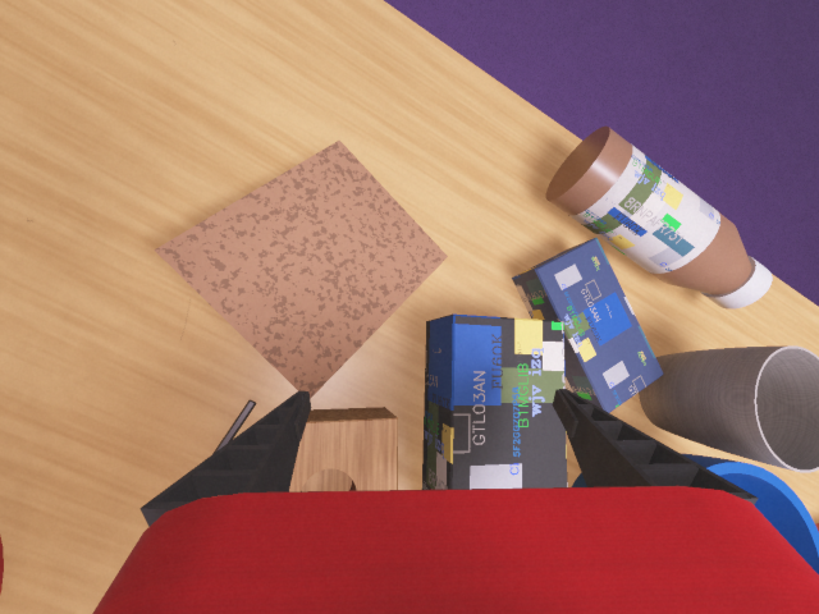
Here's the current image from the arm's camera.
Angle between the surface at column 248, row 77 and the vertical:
90°
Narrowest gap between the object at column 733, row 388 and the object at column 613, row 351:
0.6 centimeters
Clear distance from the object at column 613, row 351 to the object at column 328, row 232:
3.8 centimeters
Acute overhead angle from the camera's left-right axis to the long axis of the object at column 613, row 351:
63°
